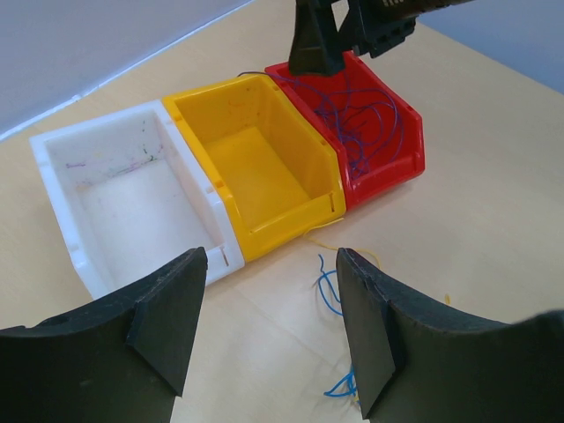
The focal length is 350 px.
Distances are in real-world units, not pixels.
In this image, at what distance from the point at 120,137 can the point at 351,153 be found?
0.269m

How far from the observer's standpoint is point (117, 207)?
0.361m

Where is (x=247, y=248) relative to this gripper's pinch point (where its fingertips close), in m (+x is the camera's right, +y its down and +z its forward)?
(-0.028, 0.013, 0.165)

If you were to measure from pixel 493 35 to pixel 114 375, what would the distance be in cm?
74.2

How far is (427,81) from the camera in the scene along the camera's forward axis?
54.2 centimetres

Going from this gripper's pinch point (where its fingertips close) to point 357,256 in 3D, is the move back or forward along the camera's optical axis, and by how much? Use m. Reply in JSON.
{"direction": "back", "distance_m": 0.020}

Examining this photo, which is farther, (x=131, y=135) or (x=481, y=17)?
(x=481, y=17)

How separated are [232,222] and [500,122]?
0.450m

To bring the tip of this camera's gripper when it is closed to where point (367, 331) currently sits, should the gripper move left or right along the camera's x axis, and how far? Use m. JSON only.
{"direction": "right", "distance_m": 0.030}

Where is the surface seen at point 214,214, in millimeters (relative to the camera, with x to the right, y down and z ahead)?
(-60, -2, 299)

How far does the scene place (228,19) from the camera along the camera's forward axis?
564 millimetres

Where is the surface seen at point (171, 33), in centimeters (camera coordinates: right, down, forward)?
(-16.8, -27.1, 50.8)

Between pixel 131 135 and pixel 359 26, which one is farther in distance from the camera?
pixel 131 135

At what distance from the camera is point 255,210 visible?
38.1 cm

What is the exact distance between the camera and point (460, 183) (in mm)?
441

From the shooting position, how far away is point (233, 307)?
325mm

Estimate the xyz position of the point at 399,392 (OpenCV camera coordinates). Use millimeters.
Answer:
(25, 38, 73)

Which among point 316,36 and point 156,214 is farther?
point 156,214

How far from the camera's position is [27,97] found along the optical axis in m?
0.396

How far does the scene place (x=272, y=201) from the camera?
1.278 ft

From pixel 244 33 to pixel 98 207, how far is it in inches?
14.36

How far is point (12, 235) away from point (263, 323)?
0.848 feet

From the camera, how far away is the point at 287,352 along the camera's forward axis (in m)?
0.311

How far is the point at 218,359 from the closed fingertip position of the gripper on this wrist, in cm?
19.3

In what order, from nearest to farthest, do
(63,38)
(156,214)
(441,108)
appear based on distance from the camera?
1. (156,214)
2. (63,38)
3. (441,108)

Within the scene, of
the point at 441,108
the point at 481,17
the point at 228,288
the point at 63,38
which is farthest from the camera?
the point at 481,17
